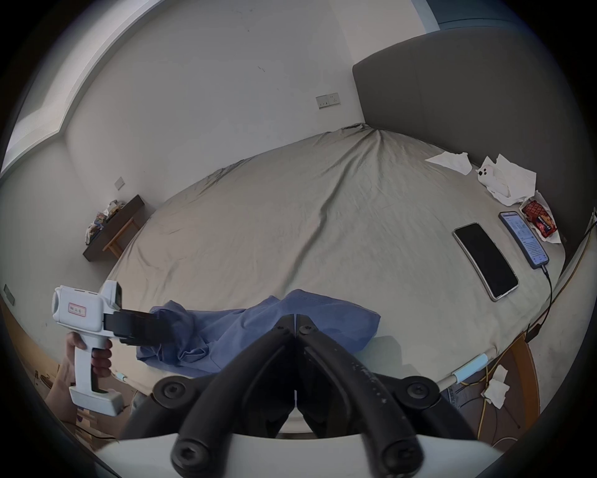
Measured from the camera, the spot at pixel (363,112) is 105.3 centimeters away.
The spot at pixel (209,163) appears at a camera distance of 128.3 centimeters.
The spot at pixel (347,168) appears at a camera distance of 56.8 centimeters.
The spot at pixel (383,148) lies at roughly 64.3 centimeters from the camera.
